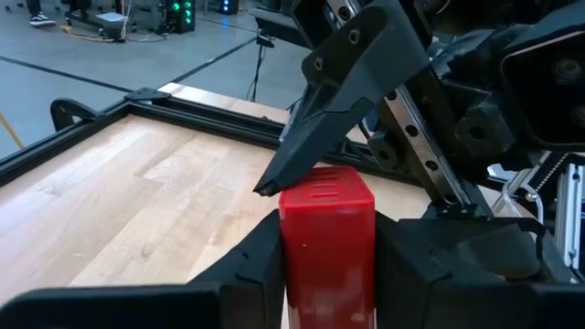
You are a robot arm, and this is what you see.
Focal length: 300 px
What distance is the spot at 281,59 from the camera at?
3901 millimetres.

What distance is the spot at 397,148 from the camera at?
150 millimetres.

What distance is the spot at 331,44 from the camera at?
127 millimetres.

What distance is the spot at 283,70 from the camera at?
3569 millimetres.

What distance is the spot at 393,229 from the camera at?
85 millimetres.

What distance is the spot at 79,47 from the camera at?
3060 millimetres.

